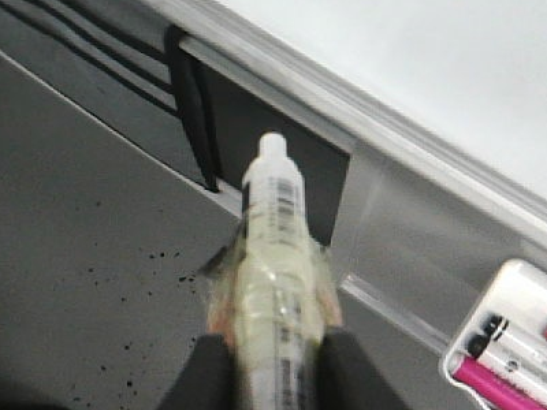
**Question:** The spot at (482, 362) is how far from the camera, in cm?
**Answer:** 38.9 cm

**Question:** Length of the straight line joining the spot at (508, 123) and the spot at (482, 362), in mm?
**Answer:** 185 mm

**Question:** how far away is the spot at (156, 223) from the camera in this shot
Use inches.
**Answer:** 44.1 in

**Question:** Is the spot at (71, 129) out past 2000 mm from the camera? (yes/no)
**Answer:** No

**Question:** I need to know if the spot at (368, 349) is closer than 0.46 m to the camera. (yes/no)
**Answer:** No

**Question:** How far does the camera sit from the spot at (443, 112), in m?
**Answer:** 0.265 m

